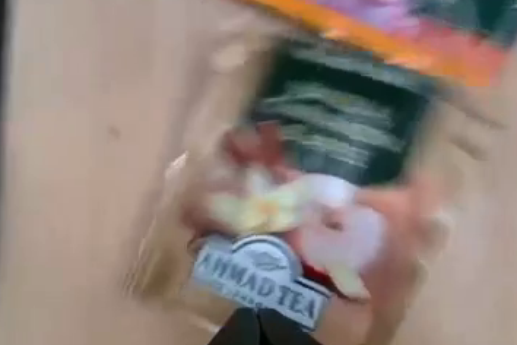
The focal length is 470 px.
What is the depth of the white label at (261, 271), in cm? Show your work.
Actual size ≈ 3.3 cm
Endpoints: (201, 247), (329, 299)
Size in the image = √((329 - 201)² + (299 - 247)²) = 138 px
Distance = focal length · actual size / size in the image = 470 · 3.3 / 138 = 11.2 cm
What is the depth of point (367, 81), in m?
0.109
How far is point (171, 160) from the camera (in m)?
0.124
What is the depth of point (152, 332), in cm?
12.1
